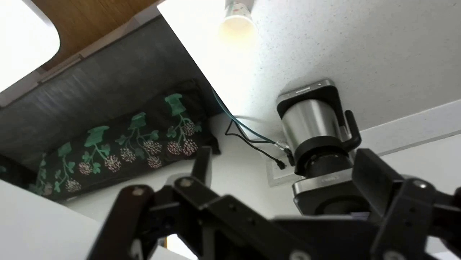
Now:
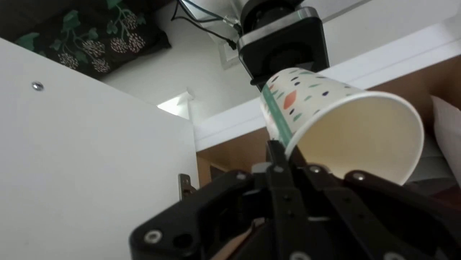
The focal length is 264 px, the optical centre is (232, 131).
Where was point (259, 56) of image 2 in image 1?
[315, 203]
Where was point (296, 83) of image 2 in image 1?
out of view
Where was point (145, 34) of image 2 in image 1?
[199, 140]
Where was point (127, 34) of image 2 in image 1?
[184, 139]
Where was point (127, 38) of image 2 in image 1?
[183, 142]
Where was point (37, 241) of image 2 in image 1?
out of view
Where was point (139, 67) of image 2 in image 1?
[187, 167]
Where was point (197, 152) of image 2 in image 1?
out of view
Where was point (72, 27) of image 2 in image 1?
[138, 126]
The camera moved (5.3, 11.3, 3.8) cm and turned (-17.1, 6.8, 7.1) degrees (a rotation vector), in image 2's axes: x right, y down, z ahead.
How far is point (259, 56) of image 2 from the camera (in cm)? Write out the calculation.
Match in image 1: (315, 203)
Lens distortion: small
Corrected for the turn = (315, 203) rotated by (17.1, -6.8, -7.1) degrees = (283, 113)
Parallax in y = 113 - 56 = 57 px
Pixels from centre = 113 - 131 = -18 px
Depth = (focal length * move down - pixels from centre * move ahead) / parallax = (264 * 11.3 - (-18) * 3.8) / 57 = (2983.2 - (-68.4)) / 57 = 3051.6 / 57 = 53.5 cm
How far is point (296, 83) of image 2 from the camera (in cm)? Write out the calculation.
Match in image 1: out of view, so can't triangulate
Depth by eye: about 20.2 cm
